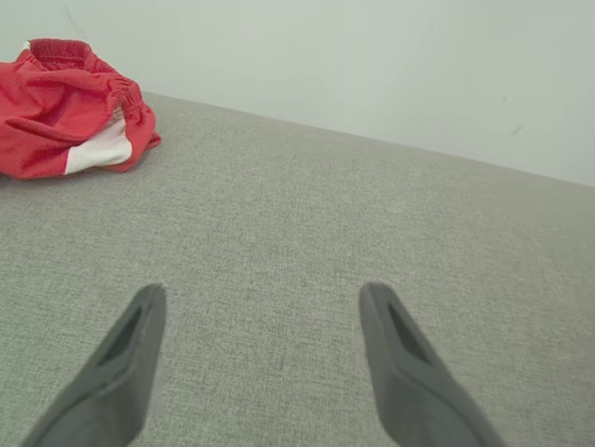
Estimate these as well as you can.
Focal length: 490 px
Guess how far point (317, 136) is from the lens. 45.6 centimeters
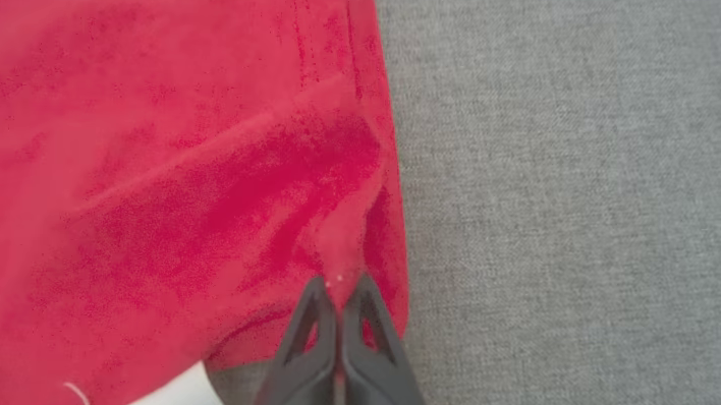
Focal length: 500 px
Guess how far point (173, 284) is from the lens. 13.7 centimeters
